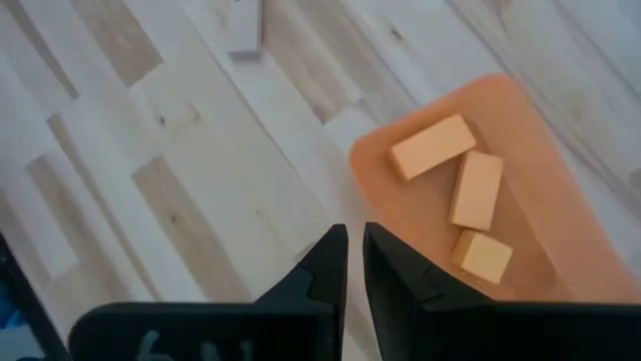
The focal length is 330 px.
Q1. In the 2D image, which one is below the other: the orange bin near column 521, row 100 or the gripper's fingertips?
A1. the gripper's fingertips

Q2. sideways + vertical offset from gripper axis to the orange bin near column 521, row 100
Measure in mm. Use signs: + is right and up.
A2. [161, 25]

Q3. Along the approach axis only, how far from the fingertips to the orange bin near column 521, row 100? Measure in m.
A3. 0.193

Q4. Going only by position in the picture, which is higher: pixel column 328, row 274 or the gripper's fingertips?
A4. the gripper's fingertips

